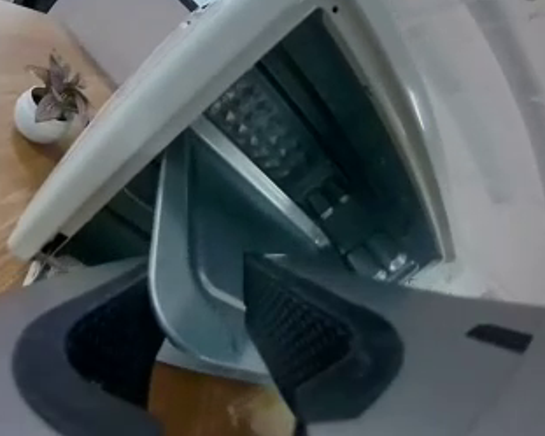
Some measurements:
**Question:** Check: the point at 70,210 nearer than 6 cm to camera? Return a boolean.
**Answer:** False

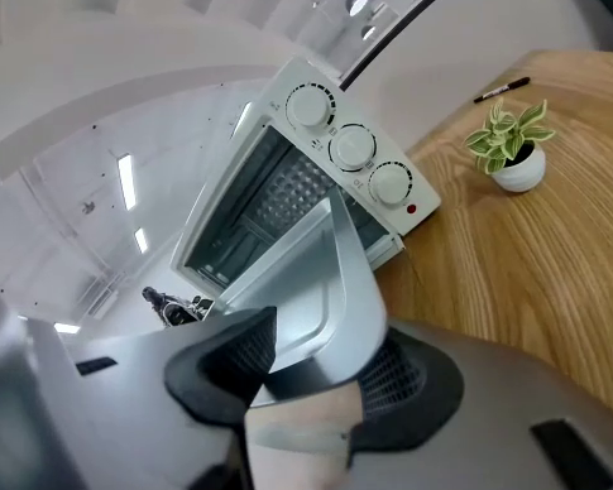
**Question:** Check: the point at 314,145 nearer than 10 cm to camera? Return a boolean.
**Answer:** False

